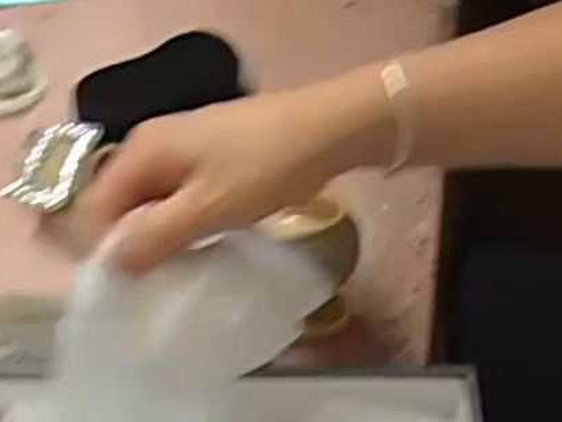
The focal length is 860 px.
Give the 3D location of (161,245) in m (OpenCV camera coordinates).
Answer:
(-0.052, 0.015, 0.376)

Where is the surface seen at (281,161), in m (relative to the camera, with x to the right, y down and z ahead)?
(0.000, -0.022, 0.373)

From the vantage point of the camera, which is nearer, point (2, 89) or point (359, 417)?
point (359, 417)

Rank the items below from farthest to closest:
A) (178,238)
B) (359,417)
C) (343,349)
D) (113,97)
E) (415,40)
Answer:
(415,40)
(113,97)
(343,349)
(359,417)
(178,238)

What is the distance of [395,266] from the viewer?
1.908ft

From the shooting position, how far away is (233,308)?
392 millimetres

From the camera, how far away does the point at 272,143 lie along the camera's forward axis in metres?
0.373

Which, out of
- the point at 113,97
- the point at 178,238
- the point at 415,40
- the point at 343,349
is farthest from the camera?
the point at 415,40

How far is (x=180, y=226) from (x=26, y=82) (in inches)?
13.49

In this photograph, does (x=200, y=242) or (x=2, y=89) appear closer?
(x=200, y=242)

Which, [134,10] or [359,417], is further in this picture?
[134,10]

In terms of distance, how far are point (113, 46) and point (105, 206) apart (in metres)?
0.342

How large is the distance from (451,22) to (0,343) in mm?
423

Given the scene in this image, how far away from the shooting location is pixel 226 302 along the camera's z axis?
1.281 feet

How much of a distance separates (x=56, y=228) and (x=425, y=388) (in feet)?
0.874

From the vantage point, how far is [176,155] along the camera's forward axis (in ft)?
1.241

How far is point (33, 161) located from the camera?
1.941 feet

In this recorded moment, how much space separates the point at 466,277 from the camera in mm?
639

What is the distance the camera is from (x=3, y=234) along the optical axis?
23.27 inches

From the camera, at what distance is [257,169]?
0.371 metres

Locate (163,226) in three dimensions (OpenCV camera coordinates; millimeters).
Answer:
(-51, 7, 374)

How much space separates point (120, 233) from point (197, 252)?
3.5cm
